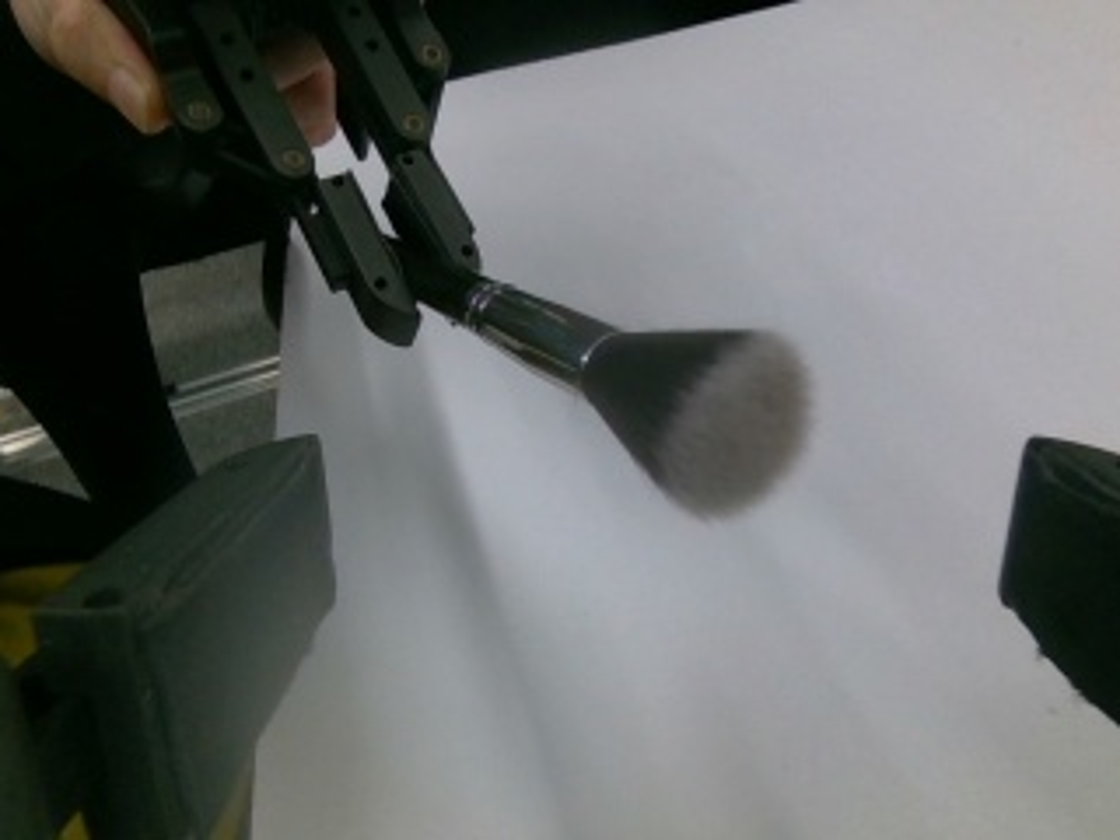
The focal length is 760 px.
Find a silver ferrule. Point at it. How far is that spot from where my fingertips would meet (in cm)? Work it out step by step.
Where the fingertips would meet: at (657, 462), depth ≈ 11.2 cm
Silver ferrule: at (551, 337), depth ≈ 13.1 cm
Forward = object depth - fingertip depth = 13.1 - 11.2 = 1.9 cm
Right of the fingertips ≈ -1.7 cm
Down from the fingertips ≈ -2.0 cm
Total distance = √(forward² + right² + down²) = √(1.9² + (-1.7)² + (-2.0)²) = 3.2 cm
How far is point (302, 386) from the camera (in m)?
0.30
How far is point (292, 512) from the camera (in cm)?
8.2
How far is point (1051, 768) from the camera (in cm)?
16.9
